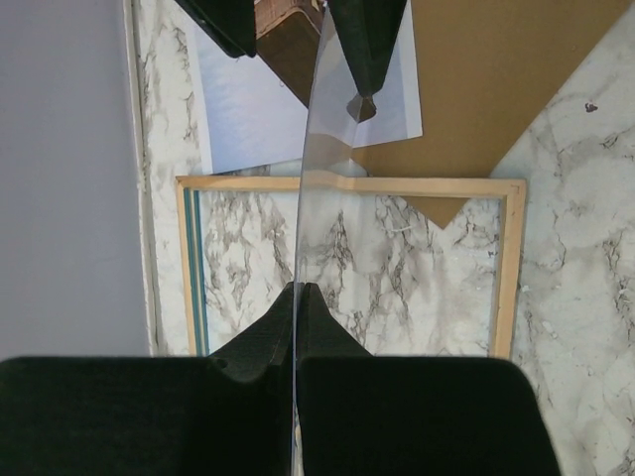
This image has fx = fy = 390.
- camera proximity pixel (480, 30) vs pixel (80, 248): pixel (480, 30)
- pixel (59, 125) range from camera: 516 millimeters
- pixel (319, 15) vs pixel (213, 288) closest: pixel (319, 15)
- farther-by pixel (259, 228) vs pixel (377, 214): 79 millimeters
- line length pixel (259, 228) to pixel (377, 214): 166 millimeters
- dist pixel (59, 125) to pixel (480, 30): 526 millimeters
